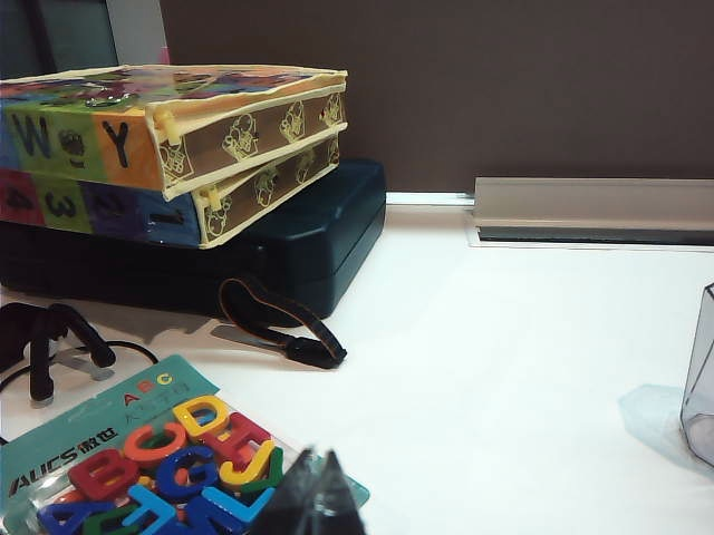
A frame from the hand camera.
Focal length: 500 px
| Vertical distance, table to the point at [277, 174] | 0.128 metres |
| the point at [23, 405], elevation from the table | 0.000 metres |
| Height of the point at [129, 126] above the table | 0.192 metres |
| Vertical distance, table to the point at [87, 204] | 0.126 metres |
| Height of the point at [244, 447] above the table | 0.023 metres |
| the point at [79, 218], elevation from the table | 0.114 metres |
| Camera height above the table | 0.249 metres |
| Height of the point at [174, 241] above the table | 0.106 metres |
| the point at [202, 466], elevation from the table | 0.028 metres |
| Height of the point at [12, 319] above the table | 0.034 metres |
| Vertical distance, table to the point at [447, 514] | 0.000 metres |
